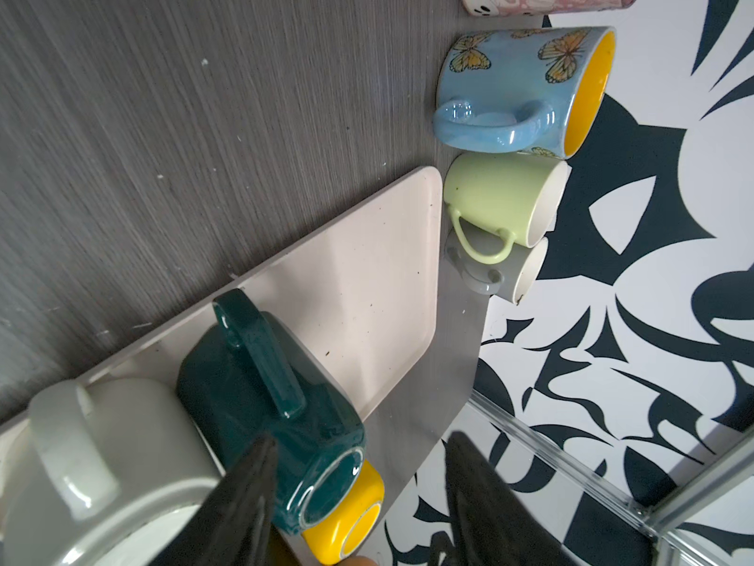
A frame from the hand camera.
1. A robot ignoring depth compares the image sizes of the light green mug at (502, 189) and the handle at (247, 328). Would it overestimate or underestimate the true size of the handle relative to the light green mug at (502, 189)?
Overestimate.
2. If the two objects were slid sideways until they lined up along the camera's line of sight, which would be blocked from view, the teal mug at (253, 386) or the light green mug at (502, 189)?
The light green mug.
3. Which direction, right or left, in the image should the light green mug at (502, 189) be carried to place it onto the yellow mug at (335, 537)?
Left.
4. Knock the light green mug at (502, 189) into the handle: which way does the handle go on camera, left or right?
Left.
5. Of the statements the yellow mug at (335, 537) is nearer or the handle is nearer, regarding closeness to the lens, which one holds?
The handle is nearer.
